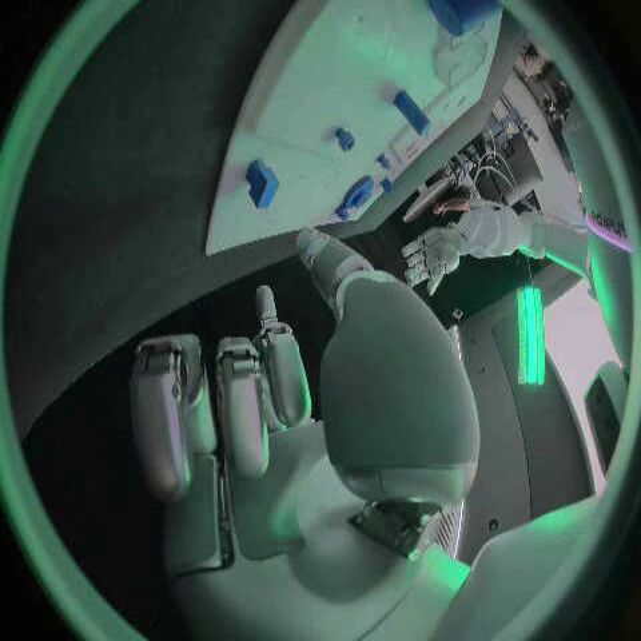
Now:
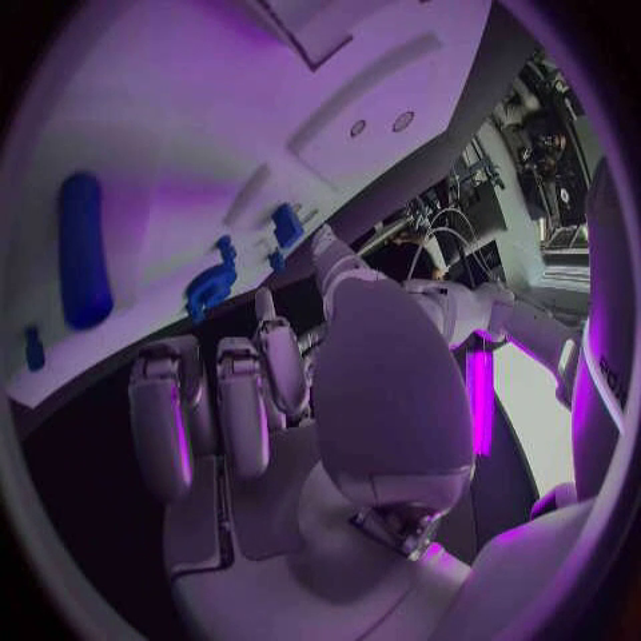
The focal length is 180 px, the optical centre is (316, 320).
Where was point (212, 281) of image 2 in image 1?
[368, 184]
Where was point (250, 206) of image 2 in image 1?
[401, 138]
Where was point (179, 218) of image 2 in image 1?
[385, 131]
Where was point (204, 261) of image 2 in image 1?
[369, 168]
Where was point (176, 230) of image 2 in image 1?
[380, 138]
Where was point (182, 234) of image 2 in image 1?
[379, 142]
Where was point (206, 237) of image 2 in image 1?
[380, 150]
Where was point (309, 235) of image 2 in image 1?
[401, 173]
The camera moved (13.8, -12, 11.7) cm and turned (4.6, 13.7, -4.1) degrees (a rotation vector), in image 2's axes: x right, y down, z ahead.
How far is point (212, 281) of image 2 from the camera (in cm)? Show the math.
Match in image 1: (368, 184)
Lens distortion: too large to triangulate
Depth by eye ≈ 16.5 cm
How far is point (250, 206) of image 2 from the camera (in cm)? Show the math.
Match in image 1: (401, 138)
Lens distortion: too large to triangulate
Depth by eye ≈ 12.1 cm
